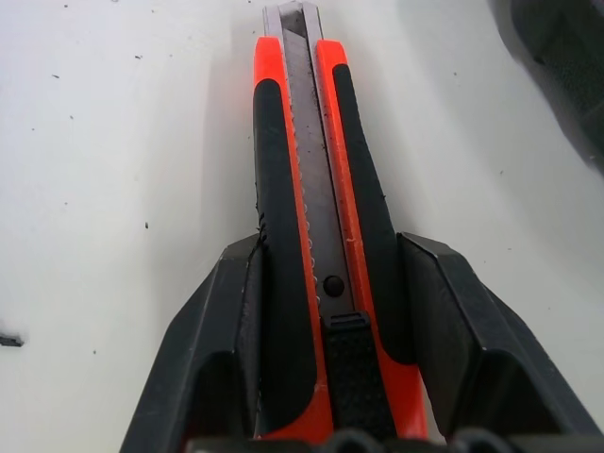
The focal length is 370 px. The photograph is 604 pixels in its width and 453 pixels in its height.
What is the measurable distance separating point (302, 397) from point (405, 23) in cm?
12.1

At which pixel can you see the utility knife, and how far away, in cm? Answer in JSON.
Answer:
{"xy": [317, 236], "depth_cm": 9.3}

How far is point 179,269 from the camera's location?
97mm

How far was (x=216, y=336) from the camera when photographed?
2.41 inches

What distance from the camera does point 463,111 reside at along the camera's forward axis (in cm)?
11.5

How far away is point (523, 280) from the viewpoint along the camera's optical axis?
0.318 feet

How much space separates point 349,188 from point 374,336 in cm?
3.6

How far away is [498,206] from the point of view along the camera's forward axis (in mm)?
104

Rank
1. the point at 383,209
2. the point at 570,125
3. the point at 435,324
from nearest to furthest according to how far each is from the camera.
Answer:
the point at 435,324 < the point at 383,209 < the point at 570,125

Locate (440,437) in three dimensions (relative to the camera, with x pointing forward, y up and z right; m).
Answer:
(0.078, -0.045, 0.030)

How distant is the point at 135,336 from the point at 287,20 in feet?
0.337

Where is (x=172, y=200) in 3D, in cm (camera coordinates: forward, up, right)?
(10.4, 0.7, -3.6)

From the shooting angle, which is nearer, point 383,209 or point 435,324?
point 435,324

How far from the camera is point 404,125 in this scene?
112 mm

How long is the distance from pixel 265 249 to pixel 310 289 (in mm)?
14

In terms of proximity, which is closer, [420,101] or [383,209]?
[383,209]

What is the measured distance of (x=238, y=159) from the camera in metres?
0.108

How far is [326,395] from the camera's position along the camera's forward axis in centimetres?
7.5
